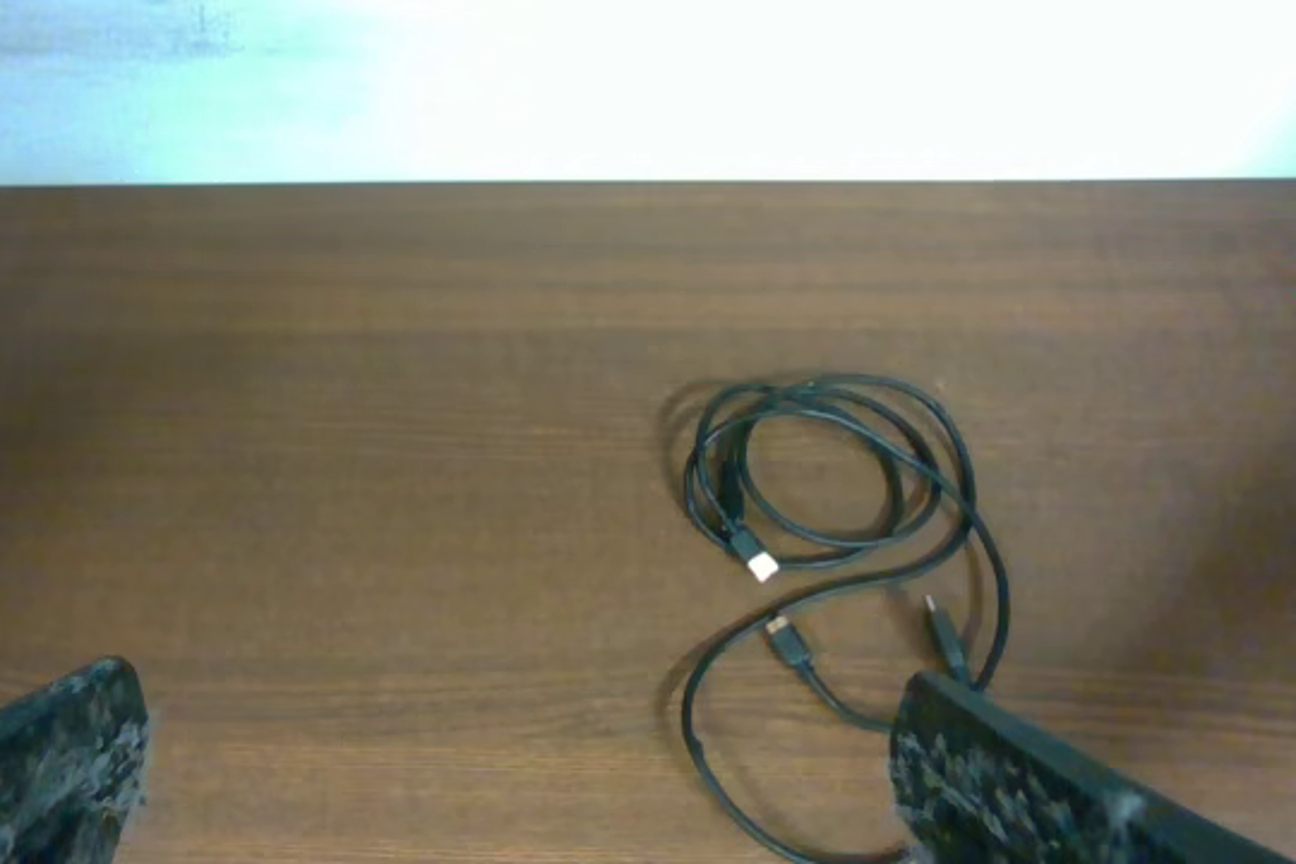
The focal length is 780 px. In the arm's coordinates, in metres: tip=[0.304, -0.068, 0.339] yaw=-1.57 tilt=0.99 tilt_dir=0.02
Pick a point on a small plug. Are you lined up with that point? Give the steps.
Small plug: pixel (942, 627)
Where the gripper would land, going straight down: (545, 845)
Error right in the image: about 0.226 m
Error up in the image: about 0.112 m
Image right, in the arm's axes = (cos(yaw), sin(yaw)) = (cos(-1.57), sin(-1.57)) = (0.001, -1.000)
Image up, in the arm's axes = (-sin(yaw), cos(yaw)) = (1.000, 0.001)
Move = error right * image right + error up * image up = 0.226 * (0.001, -1.000) + 0.112 * (1.000, 0.001) = (0.112, -0.226) m
Goal = tip + move = (0.304, -0.068) + (0.112, -0.226) = (0.416, -0.294) m
Length of the move = sqrt(0.112^2 + (-0.226)^2) = 0.252 m
Lined up (within 0.02 m)? 0.252 >= 0.02, so no
